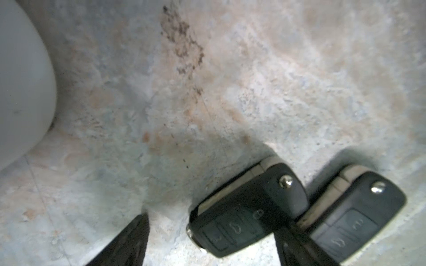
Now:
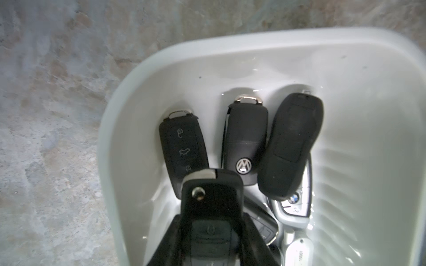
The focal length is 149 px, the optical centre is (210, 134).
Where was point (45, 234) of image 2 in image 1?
out of view
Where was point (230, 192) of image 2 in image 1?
moved
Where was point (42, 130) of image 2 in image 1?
out of view
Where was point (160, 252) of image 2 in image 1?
on the gripper
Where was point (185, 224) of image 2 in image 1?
moved
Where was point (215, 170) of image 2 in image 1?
moved
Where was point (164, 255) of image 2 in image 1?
on the gripper
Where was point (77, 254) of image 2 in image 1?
out of view
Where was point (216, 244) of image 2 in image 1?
moved
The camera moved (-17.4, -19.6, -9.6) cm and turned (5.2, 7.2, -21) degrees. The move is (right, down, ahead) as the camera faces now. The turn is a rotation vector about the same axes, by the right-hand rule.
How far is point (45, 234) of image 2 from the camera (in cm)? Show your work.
Match in image 1: out of view, so can't triangulate
Estimated depth ~ 14.3 cm
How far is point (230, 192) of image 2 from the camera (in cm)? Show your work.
Match in image 1: it moved, so can't triangulate
Estimated depth ~ 7.2 cm
